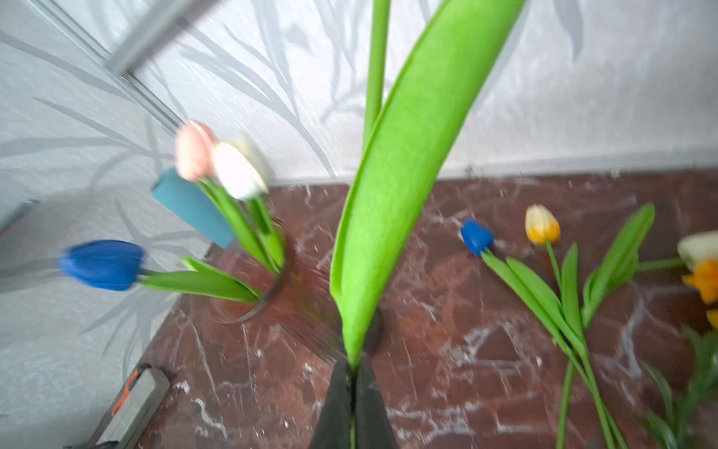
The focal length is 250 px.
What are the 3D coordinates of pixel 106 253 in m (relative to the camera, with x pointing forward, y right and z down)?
(0.174, -0.169, 0.018)

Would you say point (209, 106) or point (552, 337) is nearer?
point (552, 337)

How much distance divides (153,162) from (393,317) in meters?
0.730

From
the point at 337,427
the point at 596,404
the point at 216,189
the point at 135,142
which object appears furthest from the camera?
the point at 135,142

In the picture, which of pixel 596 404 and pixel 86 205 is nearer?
pixel 596 404

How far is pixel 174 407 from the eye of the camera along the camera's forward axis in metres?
0.478

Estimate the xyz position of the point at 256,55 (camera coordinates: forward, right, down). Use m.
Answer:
(0.444, -0.165, -0.281)

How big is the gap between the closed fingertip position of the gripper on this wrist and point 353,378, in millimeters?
13

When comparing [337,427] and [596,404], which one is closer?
[337,427]

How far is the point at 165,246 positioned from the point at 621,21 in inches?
37.49

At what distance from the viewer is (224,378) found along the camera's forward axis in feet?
1.498

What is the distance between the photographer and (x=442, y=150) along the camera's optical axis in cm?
6.7

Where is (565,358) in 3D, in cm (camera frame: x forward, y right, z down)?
(26.0, 22.3, 12.8)

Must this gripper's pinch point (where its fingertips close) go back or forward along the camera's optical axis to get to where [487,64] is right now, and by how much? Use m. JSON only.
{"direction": "back", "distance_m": 0.035}

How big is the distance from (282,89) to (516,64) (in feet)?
1.261

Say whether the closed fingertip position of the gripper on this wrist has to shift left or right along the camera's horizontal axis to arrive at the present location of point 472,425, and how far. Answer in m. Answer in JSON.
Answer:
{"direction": "right", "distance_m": 0.130}

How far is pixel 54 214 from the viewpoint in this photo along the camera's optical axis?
1.797 feet

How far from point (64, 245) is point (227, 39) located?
22.09 inches

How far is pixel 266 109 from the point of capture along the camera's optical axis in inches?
21.55

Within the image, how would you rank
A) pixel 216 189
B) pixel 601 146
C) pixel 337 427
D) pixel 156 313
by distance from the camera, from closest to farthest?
1. pixel 337 427
2. pixel 216 189
3. pixel 601 146
4. pixel 156 313

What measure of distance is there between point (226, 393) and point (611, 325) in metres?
0.542

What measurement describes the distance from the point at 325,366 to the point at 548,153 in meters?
0.454

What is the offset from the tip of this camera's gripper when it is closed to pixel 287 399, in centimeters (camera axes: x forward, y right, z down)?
(28.3, -9.2, 19.2)

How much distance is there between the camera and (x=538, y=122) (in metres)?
0.357

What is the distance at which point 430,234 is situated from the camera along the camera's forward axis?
0.406 meters

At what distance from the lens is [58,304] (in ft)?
1.840

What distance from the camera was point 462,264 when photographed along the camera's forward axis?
1.177ft
